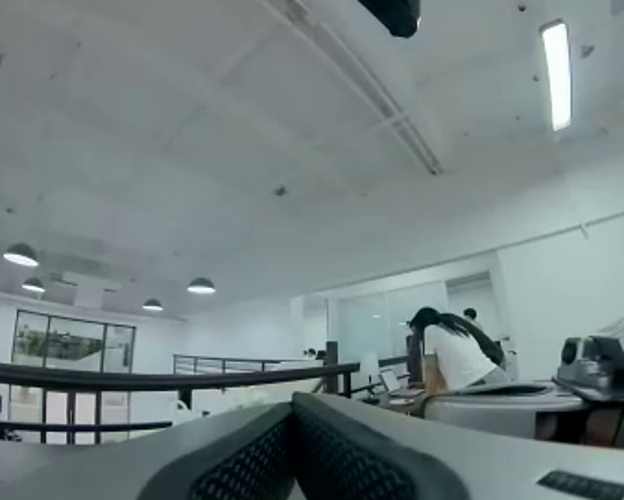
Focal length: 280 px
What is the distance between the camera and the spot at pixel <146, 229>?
Approx. 5.104 m.
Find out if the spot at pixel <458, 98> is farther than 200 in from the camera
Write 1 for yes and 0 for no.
0
